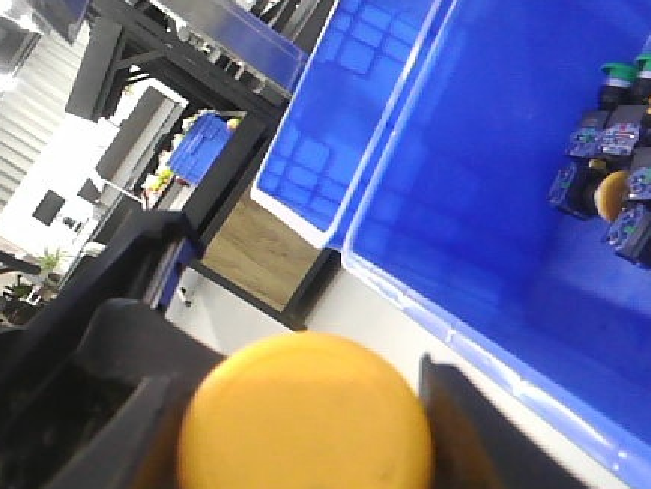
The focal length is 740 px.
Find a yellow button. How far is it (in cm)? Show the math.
Location: (308, 449)
Opposite edges: (179, 463), (432, 463)
Size in the image = 432 − 179 = 253 px
Physical size ≈ 3.5 cm
Distance from the camera = focal length × physical size / size in the image = 740 × 3.5 / 253 = 10.2 cm
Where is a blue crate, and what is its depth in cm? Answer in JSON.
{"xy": [334, 130], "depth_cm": 101.3}
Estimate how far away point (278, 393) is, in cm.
11.0
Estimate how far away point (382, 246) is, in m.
0.57
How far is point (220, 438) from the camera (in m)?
0.10
